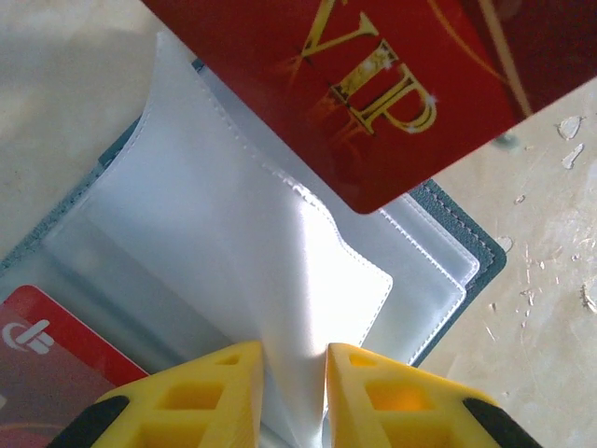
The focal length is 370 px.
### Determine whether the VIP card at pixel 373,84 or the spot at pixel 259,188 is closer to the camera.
The VIP card at pixel 373,84

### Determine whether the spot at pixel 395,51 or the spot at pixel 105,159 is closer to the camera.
The spot at pixel 395,51

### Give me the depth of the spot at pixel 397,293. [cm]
11 cm

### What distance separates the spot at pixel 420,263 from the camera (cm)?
11 cm

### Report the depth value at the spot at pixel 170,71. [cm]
10 cm

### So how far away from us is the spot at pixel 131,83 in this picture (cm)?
10 cm

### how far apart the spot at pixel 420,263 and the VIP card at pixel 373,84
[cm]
7 cm

